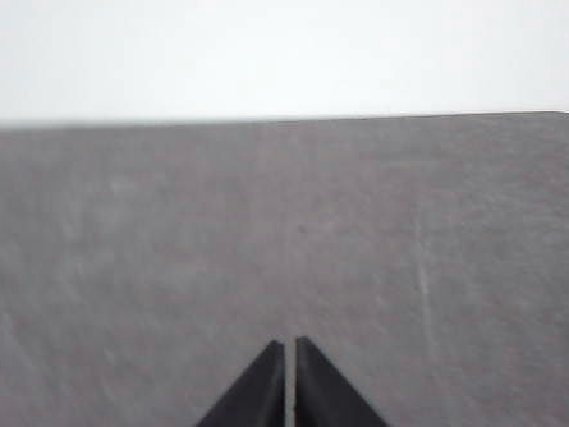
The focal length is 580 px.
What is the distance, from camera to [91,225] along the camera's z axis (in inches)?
18.94

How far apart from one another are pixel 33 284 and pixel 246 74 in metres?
0.39

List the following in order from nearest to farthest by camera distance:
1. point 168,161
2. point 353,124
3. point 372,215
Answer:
point 372,215 → point 168,161 → point 353,124

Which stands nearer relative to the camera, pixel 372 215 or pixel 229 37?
pixel 372 215

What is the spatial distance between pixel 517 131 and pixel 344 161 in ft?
0.73

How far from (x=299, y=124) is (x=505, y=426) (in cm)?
48.2

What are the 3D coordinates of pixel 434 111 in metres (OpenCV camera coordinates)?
(0.188, -0.128, 0.729)

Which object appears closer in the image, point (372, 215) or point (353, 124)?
point (372, 215)

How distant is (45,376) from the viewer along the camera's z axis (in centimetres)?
32.3

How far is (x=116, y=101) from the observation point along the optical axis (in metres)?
0.71

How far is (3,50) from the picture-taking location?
68.5cm

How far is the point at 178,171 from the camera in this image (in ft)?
1.91

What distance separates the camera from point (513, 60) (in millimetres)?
700

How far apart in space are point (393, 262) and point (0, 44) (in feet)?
1.77

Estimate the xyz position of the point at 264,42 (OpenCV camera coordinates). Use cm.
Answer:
(-2.4, -20.2, 68.6)

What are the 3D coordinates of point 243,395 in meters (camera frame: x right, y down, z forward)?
(-0.007, 0.031, 0.097)

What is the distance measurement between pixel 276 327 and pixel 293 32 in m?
0.43

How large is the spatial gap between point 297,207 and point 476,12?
1.162 ft

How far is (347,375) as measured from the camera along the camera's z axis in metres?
0.32

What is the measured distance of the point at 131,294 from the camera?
15.42 inches

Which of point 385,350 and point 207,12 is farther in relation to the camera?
point 207,12

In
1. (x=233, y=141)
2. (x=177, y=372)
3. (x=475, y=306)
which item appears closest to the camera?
(x=177, y=372)

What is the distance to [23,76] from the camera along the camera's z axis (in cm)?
69.9
